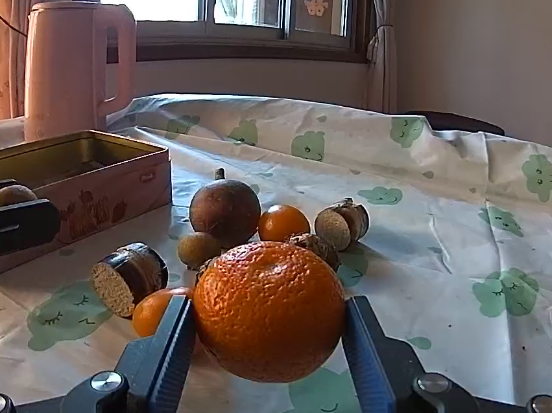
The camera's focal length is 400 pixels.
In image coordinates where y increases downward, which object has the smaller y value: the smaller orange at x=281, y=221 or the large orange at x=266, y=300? The smaller orange
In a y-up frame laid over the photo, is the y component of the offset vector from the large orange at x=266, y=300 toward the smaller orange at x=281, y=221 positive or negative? Positive
